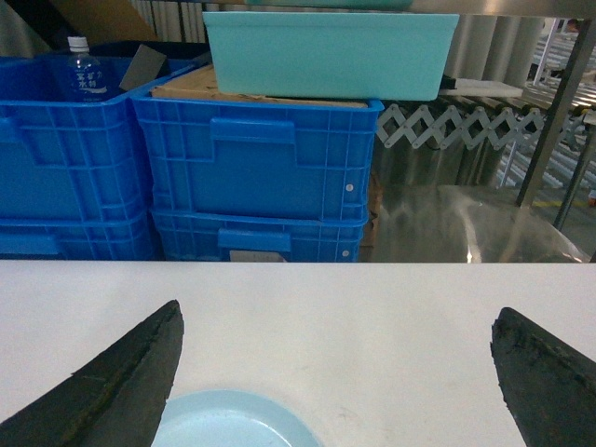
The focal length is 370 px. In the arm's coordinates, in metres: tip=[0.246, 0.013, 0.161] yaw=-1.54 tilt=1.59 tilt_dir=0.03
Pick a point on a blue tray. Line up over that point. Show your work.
Blue tray: at (234, 424)
Spot straight below the gripper: below the image
Offset right in the image ≈ -0.066 m
Offset up in the image ≈ 0.115 m
Image right, in the arm's axes = (cos(yaw), sin(yaw)) = (cos(-1.54), sin(-1.54)) = (0.031, -1.000)
Image up, in the arm's axes = (-sin(yaw), cos(yaw)) = (1.000, 0.031)
Move = offset right × image right + offset up × image up = -0.066 × (0.031, -1.000) + 0.115 × (1.000, 0.031) = (0.113, 0.070) m
New position = tip + move = (0.246, 0.013) + (0.113, 0.070) = (0.359, 0.083) m
Length of the move = √(0.113² + 0.070²) = 0.133 m
Already lined up (within 0.02 m)? 0.133 ≥ 0.02, so no
